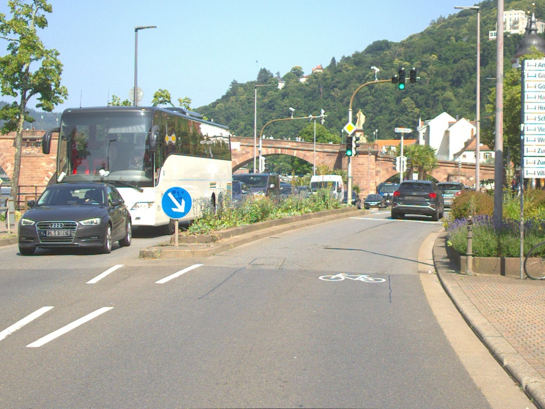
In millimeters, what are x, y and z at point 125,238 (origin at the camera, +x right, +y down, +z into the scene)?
(-3020, 691, 23927)

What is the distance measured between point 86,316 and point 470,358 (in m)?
4.48

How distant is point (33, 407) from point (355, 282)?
31.1 ft

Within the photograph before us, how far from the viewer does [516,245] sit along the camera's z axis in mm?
18181

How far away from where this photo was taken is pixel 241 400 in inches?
315

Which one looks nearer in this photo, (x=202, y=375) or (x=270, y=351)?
(x=202, y=375)

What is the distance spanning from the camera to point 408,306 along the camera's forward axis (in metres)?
13.8

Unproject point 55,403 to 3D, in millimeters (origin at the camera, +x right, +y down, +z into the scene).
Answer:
(-1474, 1336, 7917)

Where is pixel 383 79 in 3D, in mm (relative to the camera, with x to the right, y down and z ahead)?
(4587, -5141, 48451)

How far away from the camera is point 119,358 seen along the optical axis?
32.1 feet

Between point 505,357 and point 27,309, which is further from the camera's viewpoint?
point 27,309

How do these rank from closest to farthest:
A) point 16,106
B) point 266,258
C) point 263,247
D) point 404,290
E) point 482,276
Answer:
1. point 404,290
2. point 482,276
3. point 266,258
4. point 263,247
5. point 16,106

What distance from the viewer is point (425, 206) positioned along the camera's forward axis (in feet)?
142

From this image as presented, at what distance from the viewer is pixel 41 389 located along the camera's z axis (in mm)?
8340

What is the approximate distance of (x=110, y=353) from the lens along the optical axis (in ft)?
32.6

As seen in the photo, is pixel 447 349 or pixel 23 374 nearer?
pixel 23 374

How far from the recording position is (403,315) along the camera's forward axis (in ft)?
41.7

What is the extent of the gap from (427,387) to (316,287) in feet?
24.6

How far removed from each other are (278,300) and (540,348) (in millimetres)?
4663

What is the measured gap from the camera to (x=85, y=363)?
375 inches

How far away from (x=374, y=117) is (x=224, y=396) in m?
41.2

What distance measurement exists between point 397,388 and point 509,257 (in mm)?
9973

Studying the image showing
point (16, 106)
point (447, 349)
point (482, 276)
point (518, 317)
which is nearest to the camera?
point (447, 349)
